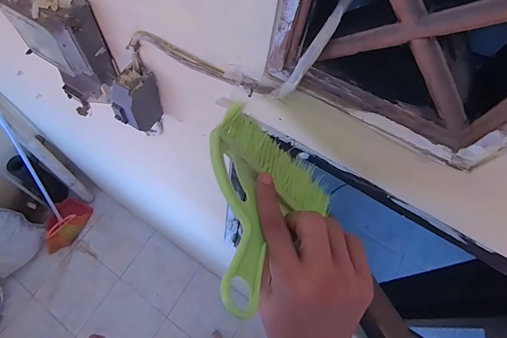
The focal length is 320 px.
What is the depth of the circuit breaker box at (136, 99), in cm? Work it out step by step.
Opposite edges: (144, 67), (144, 132)
True span: about 10.8 cm
Apparent span = 132 - 67 = 65 px
Distance = focal length * true span / apparent span = 320 * 10.8 / 65 = 53.2 cm
